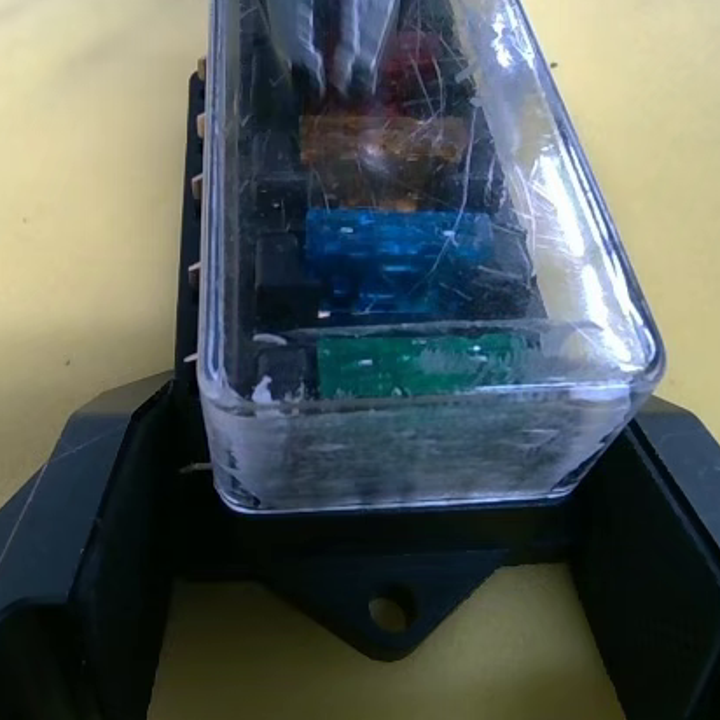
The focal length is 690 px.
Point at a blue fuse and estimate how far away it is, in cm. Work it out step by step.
Location: (378, 261)
Edge pixels: (305, 261), (482, 264)
Size in pixels = sqrt((482 - 305)^2 + (264 - 261)^2) = 177 px
True size ≈ 1.8 cm
Depth = focal length * true size / size in pixels = 690 * 1.8 / 177 = 7.0 cm
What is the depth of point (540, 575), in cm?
8.2
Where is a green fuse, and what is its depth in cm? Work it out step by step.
Location: (390, 366)
Edge pixels: (319, 368), (518, 362)
Size in pixels = sqrt((518 - 319)^2 + (368 - 362)^2) = 199 px
True size ≈ 1.8 cm
Depth = focal length * true size / size in pixels = 690 * 1.8 / 199 = 6.2 cm
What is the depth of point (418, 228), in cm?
7.6
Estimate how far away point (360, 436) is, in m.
0.064
